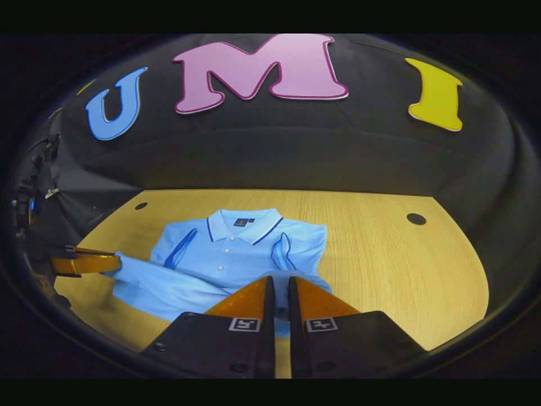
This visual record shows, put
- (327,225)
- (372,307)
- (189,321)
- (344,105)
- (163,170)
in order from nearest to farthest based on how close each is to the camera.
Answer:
(189,321), (372,307), (344,105), (327,225), (163,170)

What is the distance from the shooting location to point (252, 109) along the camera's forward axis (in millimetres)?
315

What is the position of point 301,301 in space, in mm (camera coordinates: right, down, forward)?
(19, 72, 92)

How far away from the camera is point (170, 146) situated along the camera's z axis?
42.7 centimetres

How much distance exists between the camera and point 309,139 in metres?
0.370

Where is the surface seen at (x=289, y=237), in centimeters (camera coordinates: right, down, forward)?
(3.9, 8.2, 35.1)

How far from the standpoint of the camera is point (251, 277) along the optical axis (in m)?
0.273

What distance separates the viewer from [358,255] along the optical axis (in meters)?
0.293

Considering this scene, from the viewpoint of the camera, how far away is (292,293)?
106 mm

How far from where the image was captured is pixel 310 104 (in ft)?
0.936

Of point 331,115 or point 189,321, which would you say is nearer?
point 189,321

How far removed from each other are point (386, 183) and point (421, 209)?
0.549ft

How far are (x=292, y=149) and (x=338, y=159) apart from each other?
0.123 m

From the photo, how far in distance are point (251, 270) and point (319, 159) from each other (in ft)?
1.114

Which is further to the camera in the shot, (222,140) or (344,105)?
(222,140)

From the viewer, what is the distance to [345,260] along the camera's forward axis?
28.5cm

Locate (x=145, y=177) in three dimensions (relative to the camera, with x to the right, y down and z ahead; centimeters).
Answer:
(-49.0, -12.4, 51.2)

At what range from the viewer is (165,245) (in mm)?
337

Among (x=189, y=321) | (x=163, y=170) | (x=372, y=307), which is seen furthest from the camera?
(x=163, y=170)

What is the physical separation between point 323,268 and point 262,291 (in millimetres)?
208

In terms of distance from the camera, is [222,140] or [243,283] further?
[222,140]

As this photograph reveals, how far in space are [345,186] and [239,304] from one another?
487mm

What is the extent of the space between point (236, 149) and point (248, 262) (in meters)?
0.316
